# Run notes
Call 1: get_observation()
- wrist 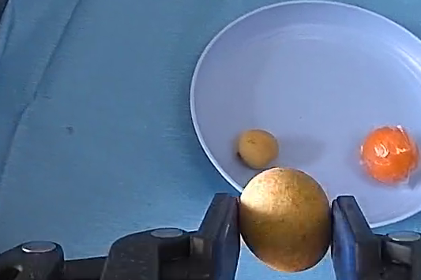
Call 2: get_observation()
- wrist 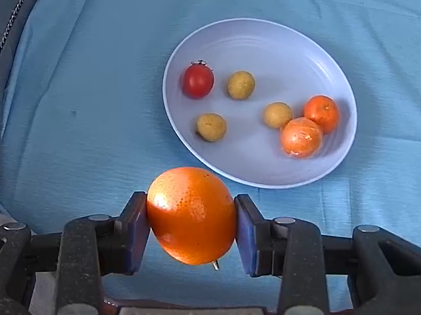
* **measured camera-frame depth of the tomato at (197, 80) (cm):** 36.1
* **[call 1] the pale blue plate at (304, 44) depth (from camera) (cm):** 45.2
